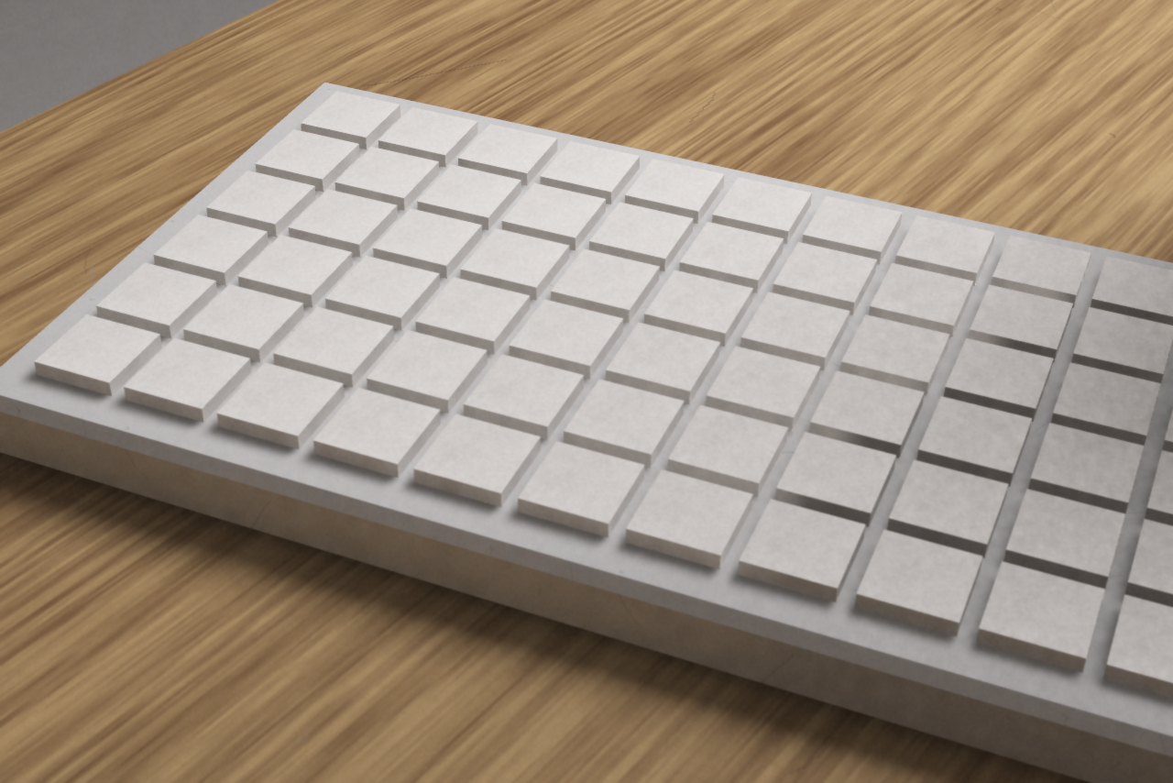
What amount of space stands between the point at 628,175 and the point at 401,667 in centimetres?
13.3

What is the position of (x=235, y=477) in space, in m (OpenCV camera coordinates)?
(-0.059, 0.014, 0.303)

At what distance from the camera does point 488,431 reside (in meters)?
0.306

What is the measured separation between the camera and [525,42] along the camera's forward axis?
0.460 metres

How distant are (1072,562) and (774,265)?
0.097 meters

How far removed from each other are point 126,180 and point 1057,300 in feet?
0.674

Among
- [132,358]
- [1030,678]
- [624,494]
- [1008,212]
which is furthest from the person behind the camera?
[1008,212]

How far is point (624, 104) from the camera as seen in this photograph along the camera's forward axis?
0.434 metres

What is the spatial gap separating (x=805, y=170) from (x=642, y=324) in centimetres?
9.5

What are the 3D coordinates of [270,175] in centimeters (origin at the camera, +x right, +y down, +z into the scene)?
(-6.6, -4.5, 37.7)

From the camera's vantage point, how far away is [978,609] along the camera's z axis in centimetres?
27.7

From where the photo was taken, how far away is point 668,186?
37.1cm

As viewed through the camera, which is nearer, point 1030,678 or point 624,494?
point 1030,678

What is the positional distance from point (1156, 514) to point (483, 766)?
116 millimetres

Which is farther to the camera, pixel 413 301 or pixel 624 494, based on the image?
pixel 413 301

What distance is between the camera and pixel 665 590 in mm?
280

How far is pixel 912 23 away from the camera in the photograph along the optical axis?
47.0cm

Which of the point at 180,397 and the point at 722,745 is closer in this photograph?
the point at 722,745

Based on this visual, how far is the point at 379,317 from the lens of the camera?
0.335 metres

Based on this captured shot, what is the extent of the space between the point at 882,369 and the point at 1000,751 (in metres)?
0.078

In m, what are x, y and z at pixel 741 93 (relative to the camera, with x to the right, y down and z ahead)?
(0.038, -0.073, 0.439)

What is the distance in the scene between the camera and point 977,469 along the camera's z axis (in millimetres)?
301

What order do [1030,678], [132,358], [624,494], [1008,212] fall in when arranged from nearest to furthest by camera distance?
1. [1030,678]
2. [624,494]
3. [132,358]
4. [1008,212]
